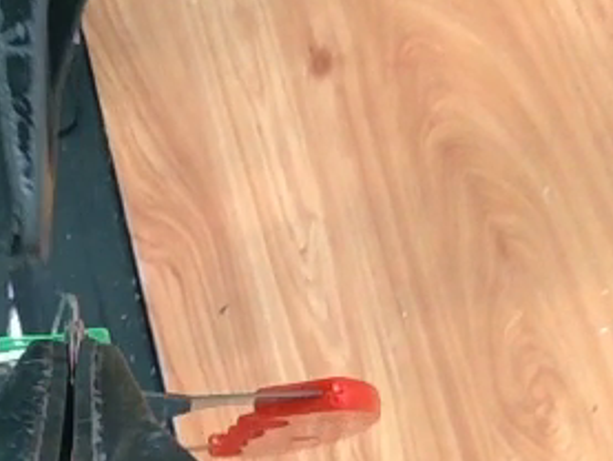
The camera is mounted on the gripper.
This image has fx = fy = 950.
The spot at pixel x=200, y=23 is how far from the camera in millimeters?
~506 millimetres
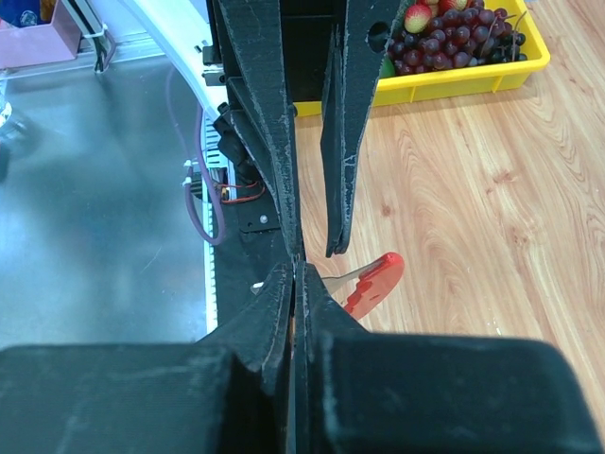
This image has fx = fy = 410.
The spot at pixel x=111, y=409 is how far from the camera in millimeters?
~31 millimetres
